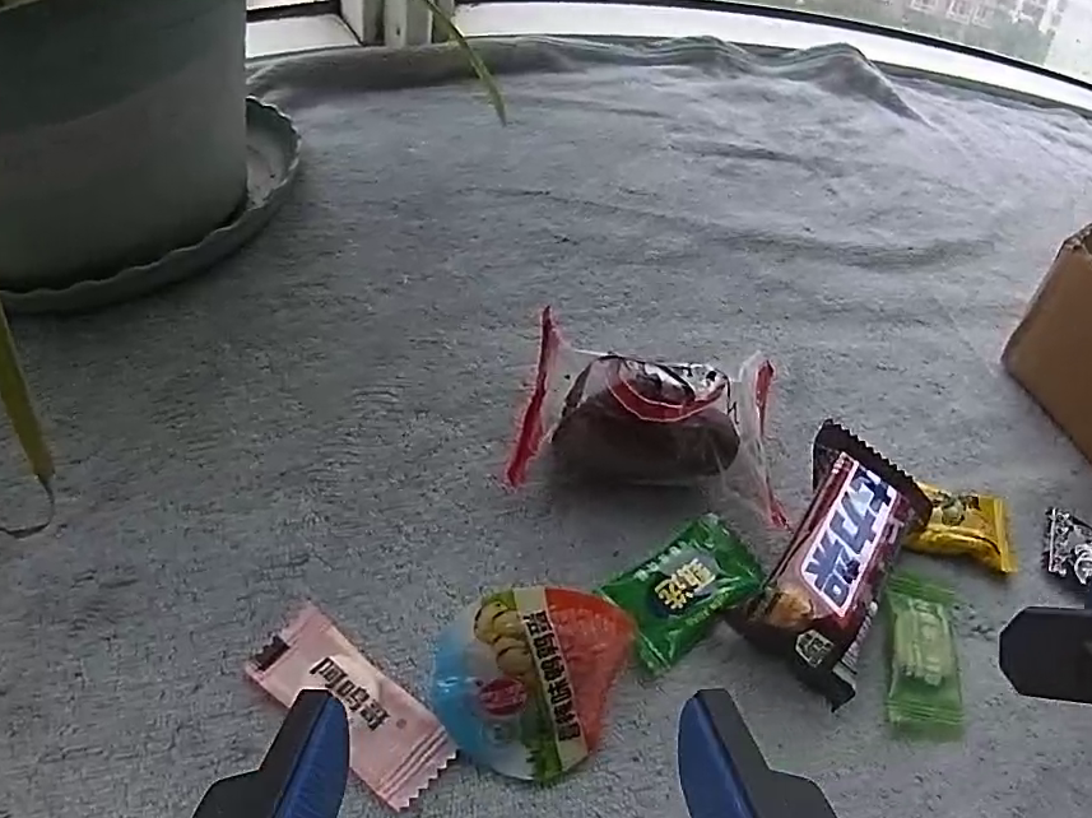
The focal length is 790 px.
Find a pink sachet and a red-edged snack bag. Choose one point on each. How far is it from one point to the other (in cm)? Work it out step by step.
Pink sachet: at (398, 742), depth ≈ 16.3 cm
Red-edged snack bag: at (625, 421), depth ≈ 19.3 cm
Difference in the image plane ≈ 8.9 cm
Depth difference = 19.3 − 16.3 = 3.0 cm
Distance = √(difference in the image plane² + depth difference²) = √(8.9² + 3.0²) = 9.4 cm
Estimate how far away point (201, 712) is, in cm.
16.3
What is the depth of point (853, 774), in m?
0.167
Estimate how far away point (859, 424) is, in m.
0.237
